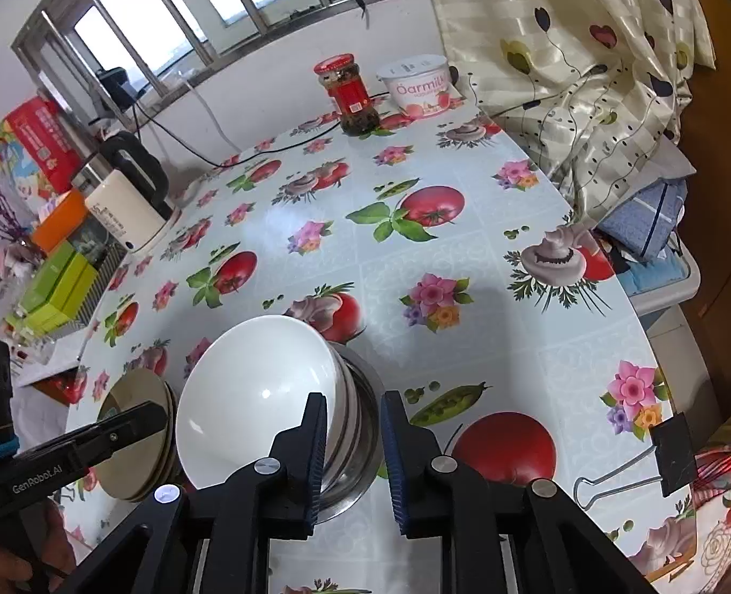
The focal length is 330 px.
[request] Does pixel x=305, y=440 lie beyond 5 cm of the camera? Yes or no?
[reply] Yes.
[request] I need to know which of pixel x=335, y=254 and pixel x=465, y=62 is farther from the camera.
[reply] Pixel x=465, y=62.
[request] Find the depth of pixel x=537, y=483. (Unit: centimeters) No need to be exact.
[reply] 6 cm.
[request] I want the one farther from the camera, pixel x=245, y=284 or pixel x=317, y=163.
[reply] Pixel x=317, y=163.
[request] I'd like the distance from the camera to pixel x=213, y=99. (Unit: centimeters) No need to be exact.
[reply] 59 cm.
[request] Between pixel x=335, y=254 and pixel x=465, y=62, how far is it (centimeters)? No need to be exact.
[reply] 48 cm.
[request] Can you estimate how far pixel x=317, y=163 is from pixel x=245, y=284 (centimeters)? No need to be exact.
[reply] 24 cm.
